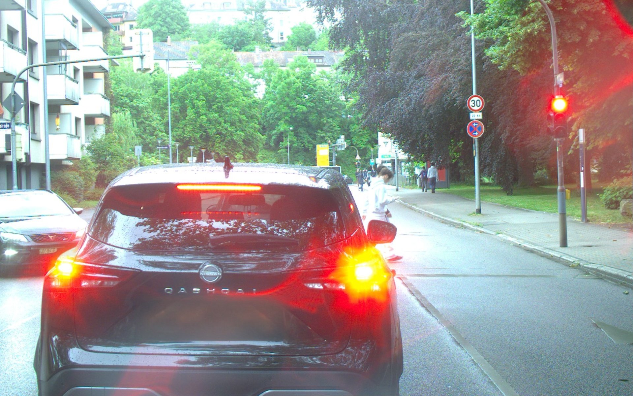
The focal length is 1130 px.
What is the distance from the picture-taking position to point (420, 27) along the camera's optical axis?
57.3 meters

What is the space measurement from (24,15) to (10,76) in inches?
200

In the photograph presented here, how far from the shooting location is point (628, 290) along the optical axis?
15937 mm

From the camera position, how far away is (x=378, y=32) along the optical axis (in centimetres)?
6331

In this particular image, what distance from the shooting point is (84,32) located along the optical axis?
5596cm

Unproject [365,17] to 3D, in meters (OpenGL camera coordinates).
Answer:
(2.86, 9.77, -63.03)

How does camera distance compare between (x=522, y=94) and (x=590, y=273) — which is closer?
(x=590, y=273)

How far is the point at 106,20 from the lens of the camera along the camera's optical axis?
72.0 m

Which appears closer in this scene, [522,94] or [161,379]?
[161,379]

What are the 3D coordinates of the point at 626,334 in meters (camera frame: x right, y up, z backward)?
(3.14, -1.40, -11.35)

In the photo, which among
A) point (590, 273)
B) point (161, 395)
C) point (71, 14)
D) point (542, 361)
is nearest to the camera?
point (161, 395)

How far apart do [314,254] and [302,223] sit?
48 centimetres

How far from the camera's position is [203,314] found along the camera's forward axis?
16.8 ft

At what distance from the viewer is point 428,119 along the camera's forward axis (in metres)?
54.3

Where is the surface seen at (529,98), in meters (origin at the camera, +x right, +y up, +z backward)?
(10.41, 4.60, -54.57)

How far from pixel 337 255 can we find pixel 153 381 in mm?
1019

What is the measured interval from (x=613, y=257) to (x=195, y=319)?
53.6 feet

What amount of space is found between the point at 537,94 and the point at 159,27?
2347cm

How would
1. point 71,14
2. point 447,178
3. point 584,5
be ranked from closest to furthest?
point 584,5 < point 71,14 < point 447,178

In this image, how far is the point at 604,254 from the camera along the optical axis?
21.1 m

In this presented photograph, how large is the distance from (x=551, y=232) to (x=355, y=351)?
23.8m

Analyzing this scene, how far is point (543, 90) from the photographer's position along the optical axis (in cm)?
5206

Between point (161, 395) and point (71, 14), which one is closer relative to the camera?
point (161, 395)
